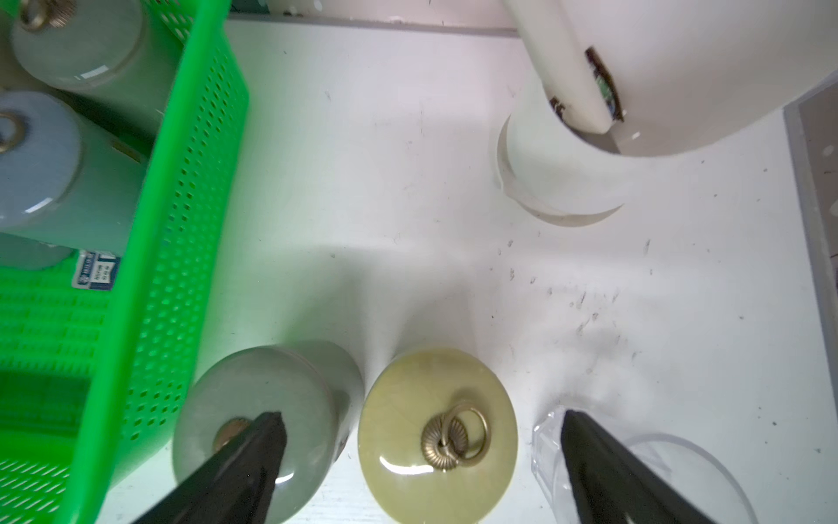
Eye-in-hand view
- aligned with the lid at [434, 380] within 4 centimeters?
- yes
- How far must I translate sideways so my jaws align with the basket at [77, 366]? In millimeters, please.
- left 269 millimeters
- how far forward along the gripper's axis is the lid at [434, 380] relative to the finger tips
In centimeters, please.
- 4.0 centimeters
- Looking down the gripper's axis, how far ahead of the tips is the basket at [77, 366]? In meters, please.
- 0.105 meters
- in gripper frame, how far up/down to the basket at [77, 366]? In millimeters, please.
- down 84 millimeters
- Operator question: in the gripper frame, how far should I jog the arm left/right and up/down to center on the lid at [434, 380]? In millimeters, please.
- right 6 millimeters, down 24 millimeters
